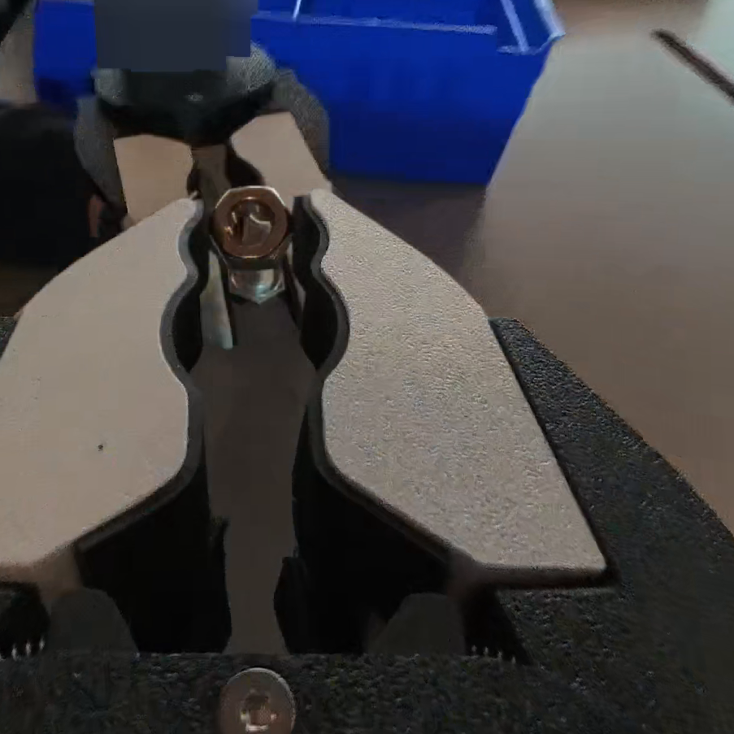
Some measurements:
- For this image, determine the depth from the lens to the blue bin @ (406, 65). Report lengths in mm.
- Approximately 340 mm.
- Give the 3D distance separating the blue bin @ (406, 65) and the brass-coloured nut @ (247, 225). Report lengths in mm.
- That's roughly 246 mm.
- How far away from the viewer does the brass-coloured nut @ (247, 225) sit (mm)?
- I'd estimate 138 mm.
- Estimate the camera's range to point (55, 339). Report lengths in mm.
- 84 mm from the camera.
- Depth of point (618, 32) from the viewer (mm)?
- 609 mm, roughly.
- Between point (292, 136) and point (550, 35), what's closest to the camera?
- point (292, 136)
